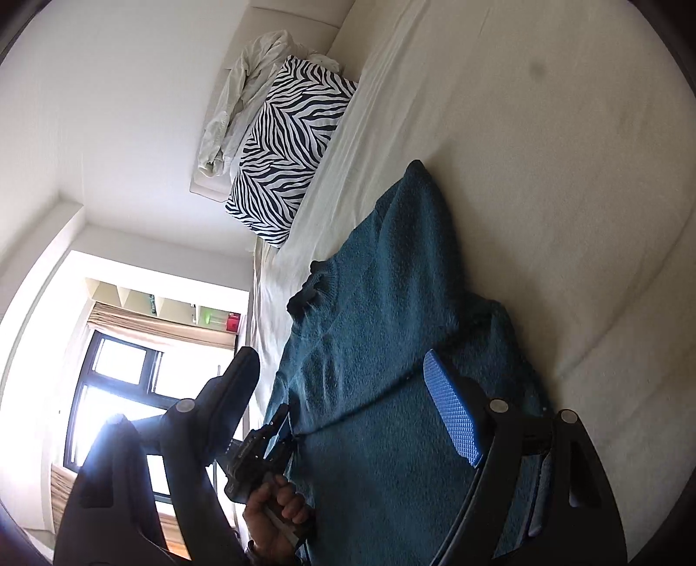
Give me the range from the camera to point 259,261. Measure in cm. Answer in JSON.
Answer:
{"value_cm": 134.1}
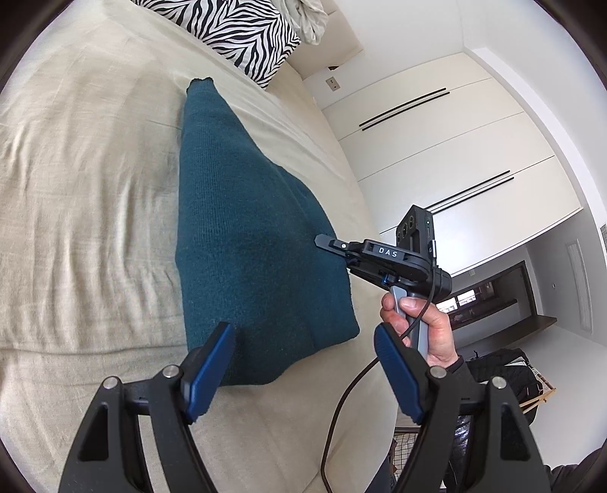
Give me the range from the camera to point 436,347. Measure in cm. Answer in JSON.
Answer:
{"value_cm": 22.9}
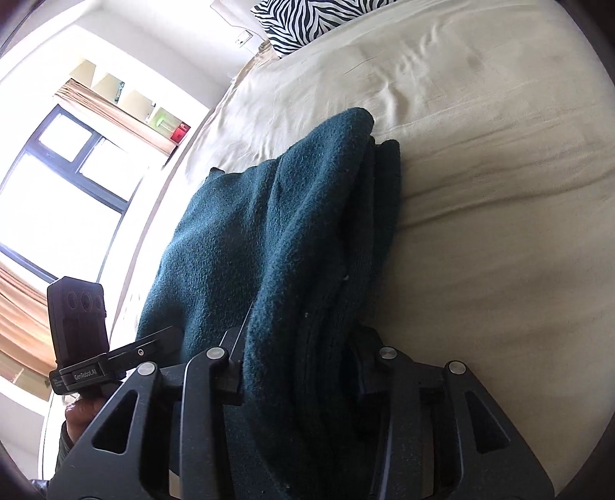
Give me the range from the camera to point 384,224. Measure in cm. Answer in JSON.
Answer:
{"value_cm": 11.7}
